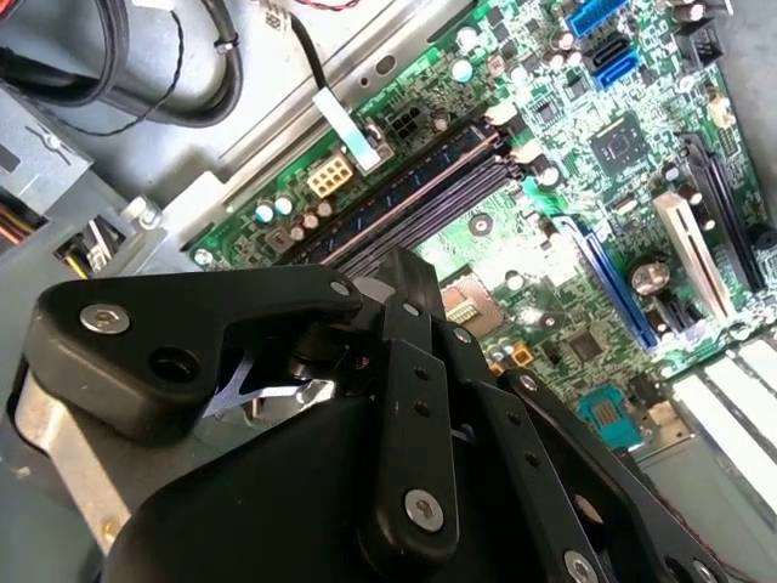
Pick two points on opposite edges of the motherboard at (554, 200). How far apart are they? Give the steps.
Physical size ≈ 25.5 cm
Opposite edges: (250, 200), (763, 200)
Size in the image = 763 - 250 = 513 px
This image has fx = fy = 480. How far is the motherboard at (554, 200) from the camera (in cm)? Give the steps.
Depth = focal length × physical size / size in the image = 480 × 25.5 / 513 = 23.9 cm
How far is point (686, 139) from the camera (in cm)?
21.6
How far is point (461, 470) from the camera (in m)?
0.082
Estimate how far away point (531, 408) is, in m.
0.109
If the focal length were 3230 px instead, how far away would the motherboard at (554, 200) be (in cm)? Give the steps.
Depth = focal length × physical size / size in the image = 3230 × 25.5 / 513 = 160.6 cm
